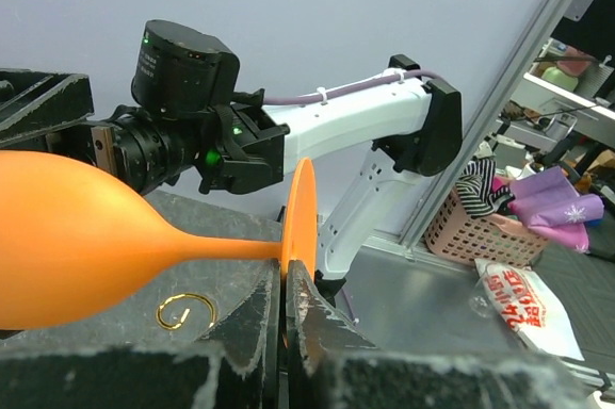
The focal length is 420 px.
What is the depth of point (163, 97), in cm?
29.9
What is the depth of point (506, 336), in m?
0.829
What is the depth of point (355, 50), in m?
0.738
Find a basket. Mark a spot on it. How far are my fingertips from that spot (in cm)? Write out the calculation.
Where the fingertips would meet: pixel (283, 263), depth ≈ 14.9 cm
Basket: pixel (459, 238), depth ≈ 92.0 cm
Ahead = object depth − fingertip depth = 92.0 − 14.9 = 77.1 cm
Right of the fingertips ≈ 37.9 cm
Down from the fingertips ≈ 4.3 cm
Total distance = √(ahead² + right² + down²) = √(77.1² + 37.9² + 4.3²) = 86.0 cm
